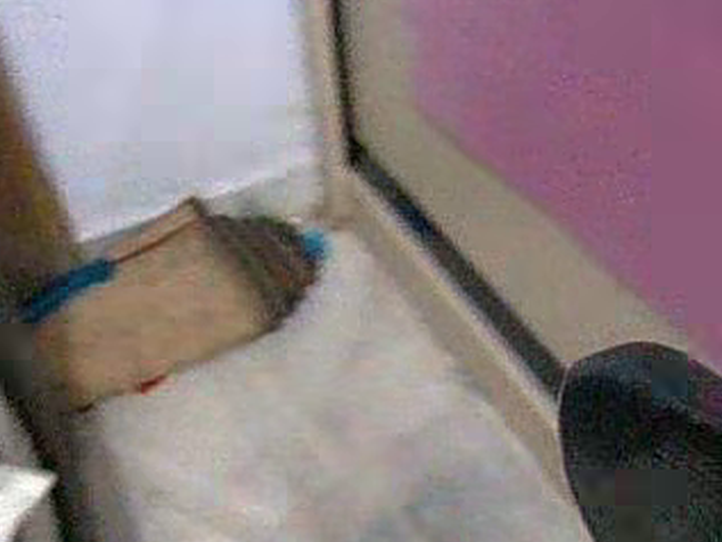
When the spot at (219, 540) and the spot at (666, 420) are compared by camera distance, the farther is the spot at (219, 540).
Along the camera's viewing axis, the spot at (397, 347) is 114 cm out.
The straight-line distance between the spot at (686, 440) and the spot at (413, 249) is 105 cm.
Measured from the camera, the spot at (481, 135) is 90 cm away.
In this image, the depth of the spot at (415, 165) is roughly 107 cm.
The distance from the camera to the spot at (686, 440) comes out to 8 cm.
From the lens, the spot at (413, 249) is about 113 cm away.
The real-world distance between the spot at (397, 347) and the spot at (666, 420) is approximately 105 cm.
